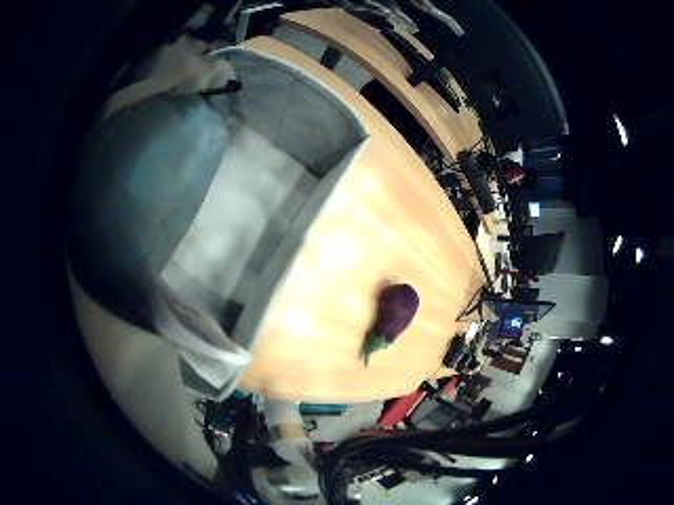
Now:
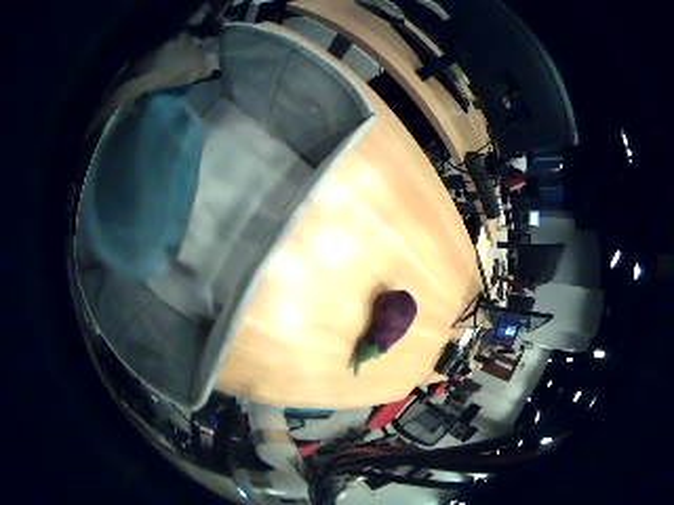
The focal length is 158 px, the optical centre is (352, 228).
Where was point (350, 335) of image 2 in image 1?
[359, 328]
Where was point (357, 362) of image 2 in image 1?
[366, 354]
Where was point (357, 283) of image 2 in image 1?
[362, 279]
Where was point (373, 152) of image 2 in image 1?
[374, 163]
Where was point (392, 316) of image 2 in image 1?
[397, 308]
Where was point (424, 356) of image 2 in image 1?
[430, 348]
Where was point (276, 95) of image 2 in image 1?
[283, 117]
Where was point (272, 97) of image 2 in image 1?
[279, 119]
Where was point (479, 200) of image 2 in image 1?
[475, 197]
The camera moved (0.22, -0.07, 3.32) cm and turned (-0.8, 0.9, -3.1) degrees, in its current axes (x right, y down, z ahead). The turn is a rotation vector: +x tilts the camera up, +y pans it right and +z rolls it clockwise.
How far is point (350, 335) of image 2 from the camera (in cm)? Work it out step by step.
Match in image 1: (359, 328)
Lens distortion: too large to triangulate
Depth ≈ 29.6 cm
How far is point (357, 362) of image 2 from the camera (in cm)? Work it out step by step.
Match in image 1: (366, 354)
Lens distortion: too large to triangulate
Depth ≈ 28.7 cm
